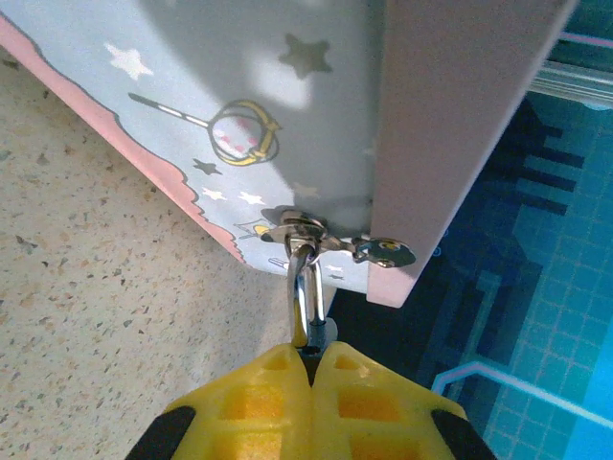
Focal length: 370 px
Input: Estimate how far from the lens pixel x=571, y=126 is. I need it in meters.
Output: Around 0.635 m
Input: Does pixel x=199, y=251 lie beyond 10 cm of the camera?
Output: Yep
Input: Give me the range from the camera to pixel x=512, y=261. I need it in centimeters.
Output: Around 62.6 cm
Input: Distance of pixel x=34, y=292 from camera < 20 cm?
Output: Yep
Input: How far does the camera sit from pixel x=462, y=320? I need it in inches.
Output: Around 24.8 in
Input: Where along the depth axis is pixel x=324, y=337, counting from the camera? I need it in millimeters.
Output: Around 94 mm
